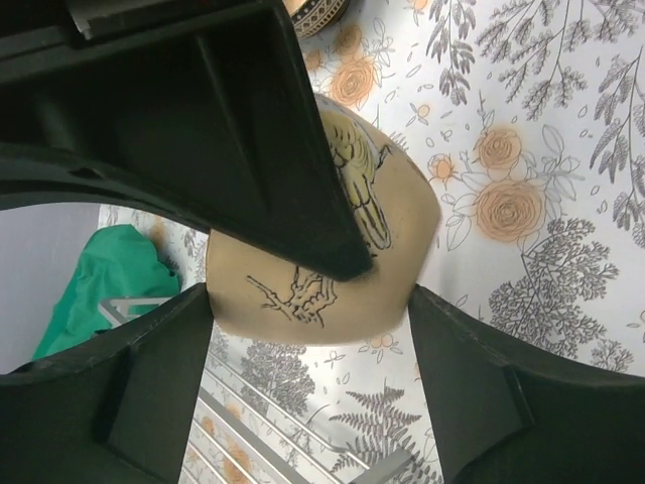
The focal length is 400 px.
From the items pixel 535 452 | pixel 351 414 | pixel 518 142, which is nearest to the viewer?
pixel 535 452

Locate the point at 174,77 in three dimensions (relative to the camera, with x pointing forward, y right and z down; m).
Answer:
(0.093, -0.033, -0.040)

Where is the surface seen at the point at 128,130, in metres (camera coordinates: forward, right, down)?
(0.095, -0.045, -0.028)

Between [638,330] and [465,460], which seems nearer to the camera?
[465,460]

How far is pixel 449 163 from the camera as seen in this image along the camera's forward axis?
274mm

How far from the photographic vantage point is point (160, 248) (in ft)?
1.615

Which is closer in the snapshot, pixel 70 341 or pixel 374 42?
pixel 374 42

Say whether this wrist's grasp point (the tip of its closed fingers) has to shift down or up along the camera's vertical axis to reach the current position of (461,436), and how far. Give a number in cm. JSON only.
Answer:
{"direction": "down", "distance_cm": 2.9}

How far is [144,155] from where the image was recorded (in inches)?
3.84

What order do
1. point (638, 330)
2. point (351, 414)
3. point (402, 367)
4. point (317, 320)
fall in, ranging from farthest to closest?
point (351, 414)
point (402, 367)
point (638, 330)
point (317, 320)

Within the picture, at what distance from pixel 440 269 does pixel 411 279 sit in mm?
144

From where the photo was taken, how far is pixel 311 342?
138 millimetres

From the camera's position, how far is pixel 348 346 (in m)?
0.308

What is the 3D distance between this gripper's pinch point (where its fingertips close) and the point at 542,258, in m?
0.160

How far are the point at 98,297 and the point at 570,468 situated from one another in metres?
0.507

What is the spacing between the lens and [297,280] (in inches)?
5.16

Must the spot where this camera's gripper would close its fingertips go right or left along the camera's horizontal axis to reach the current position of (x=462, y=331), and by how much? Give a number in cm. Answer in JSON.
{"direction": "right", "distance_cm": 3.8}

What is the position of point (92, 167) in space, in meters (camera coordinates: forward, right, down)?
(0.091, -0.052, -0.018)

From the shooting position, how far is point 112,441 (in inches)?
2.89

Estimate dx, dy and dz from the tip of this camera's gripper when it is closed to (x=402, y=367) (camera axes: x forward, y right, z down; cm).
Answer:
(13.0, 6.4, 6.8)

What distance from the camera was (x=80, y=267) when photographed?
1.615 feet

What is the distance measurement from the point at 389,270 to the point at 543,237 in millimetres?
153

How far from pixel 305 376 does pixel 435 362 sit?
0.232m

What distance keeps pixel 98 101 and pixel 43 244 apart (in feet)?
2.007

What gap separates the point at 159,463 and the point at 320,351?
0.234m

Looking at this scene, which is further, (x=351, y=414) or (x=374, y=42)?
(x=374, y=42)

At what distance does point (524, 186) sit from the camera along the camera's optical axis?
243 mm
